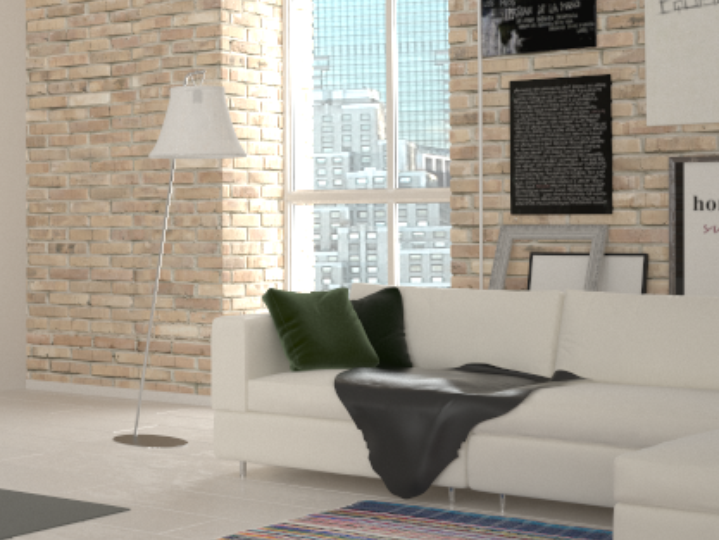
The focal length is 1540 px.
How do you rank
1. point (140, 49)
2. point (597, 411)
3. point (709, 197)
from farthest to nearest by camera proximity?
point (140, 49) > point (709, 197) > point (597, 411)

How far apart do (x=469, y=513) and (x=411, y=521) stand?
274 mm

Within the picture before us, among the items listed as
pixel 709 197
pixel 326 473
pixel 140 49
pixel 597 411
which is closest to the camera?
pixel 597 411

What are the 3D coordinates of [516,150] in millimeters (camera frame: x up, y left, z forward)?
(606, -766, 8153)

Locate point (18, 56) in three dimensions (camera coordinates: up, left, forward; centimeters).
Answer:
(139, 217, 977)

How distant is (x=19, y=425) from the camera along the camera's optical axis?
8032 millimetres

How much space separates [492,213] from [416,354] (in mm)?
1532

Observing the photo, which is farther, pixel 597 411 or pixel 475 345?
pixel 475 345

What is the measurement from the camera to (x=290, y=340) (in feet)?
21.6

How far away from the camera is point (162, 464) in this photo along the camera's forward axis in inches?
269

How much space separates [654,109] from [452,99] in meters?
1.05

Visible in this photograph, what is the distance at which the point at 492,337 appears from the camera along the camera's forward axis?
6.78 metres

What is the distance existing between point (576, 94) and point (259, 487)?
2801 millimetres

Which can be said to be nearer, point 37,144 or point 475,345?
point 475,345

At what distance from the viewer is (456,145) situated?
834 cm

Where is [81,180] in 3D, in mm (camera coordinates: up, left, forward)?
(559, 1721, 9612)

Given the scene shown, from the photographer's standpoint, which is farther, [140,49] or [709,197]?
[140,49]

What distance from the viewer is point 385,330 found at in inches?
271

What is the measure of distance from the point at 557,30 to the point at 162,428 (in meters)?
2.82

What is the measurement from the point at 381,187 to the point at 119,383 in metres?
1.99

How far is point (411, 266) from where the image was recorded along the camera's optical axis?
9277 millimetres

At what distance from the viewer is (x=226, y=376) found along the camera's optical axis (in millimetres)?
6527

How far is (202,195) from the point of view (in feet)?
30.0
